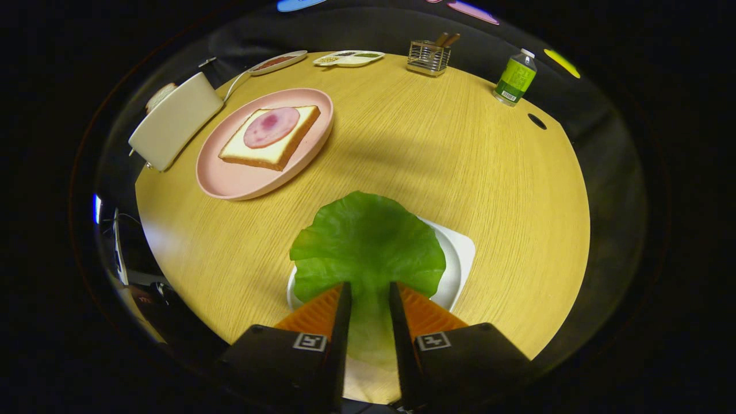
(1) How far away from the viewer does the broad green lettuce leaf at (368,241) sit?
Solution: ~0.15 meters
(2) Pick the farther one: the white tray at (458,259) or the round wooden table at (437,155).
Solution: The round wooden table
(3) Depth estimate for the point at (340,273), please.
Solution: ~0.14 meters
(4) I'd like the distance from the camera to the pink plate at (229,183).
Solution: ~0.18 meters
(5) Let me know the depth of the point at (239,98).
Solution: ~0.28 meters
(6) Depth of the point at (372,247) from the viewer?
Solution: ~0.15 meters
